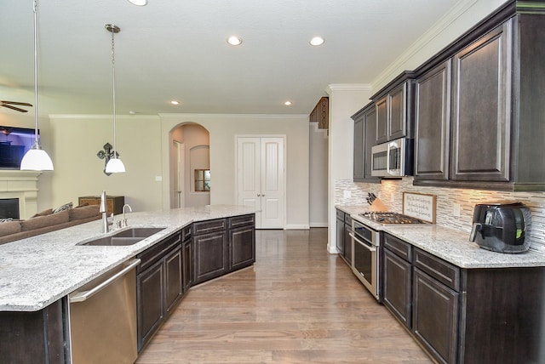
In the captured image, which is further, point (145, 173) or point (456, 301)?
point (145, 173)

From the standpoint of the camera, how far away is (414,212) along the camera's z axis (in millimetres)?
2818

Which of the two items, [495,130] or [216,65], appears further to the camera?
[216,65]

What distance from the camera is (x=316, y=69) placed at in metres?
3.39

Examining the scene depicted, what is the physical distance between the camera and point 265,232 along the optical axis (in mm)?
5730

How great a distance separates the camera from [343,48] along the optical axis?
9.29ft

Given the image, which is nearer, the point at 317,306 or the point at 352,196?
the point at 317,306

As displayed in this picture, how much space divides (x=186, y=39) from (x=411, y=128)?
2574 mm

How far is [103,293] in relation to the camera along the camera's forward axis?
142cm

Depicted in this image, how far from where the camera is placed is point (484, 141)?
5.12 feet

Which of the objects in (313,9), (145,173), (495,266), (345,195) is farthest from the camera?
(145,173)

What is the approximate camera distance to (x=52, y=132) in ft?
19.5

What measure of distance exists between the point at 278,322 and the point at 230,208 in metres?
1.88

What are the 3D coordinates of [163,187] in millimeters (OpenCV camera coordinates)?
(-2815, 142, 6125)

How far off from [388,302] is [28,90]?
645 centimetres

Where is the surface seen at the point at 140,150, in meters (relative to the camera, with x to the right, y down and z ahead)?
(-3.38, -0.80, 6.11)

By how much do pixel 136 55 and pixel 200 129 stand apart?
4715 mm

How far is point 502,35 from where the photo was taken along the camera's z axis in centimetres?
144

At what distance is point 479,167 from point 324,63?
2.30 m

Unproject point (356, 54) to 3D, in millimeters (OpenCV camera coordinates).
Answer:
(1046, -1598, 2969)

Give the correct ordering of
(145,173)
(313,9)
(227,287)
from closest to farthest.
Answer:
(313,9) < (227,287) < (145,173)

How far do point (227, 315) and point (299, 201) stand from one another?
399 cm

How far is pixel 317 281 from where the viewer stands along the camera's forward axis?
308cm
